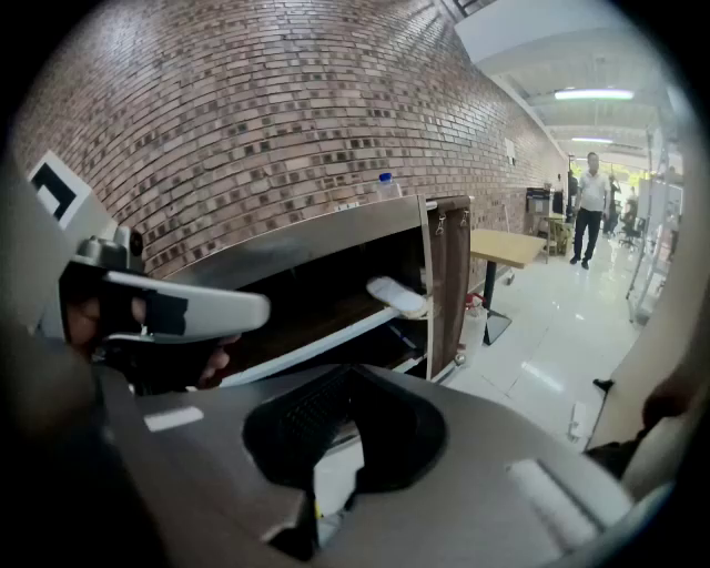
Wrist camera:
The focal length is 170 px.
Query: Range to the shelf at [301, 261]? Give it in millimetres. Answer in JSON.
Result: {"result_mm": 314}
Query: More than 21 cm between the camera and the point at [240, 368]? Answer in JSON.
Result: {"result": true}
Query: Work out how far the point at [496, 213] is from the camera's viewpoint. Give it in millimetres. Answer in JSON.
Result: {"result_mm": 1348}
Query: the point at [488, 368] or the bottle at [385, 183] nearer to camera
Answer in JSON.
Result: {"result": "bottle at [385, 183]"}
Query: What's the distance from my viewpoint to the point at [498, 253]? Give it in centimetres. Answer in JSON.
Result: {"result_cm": 74.4}
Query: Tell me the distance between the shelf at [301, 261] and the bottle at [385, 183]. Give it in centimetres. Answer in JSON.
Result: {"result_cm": 28.6}
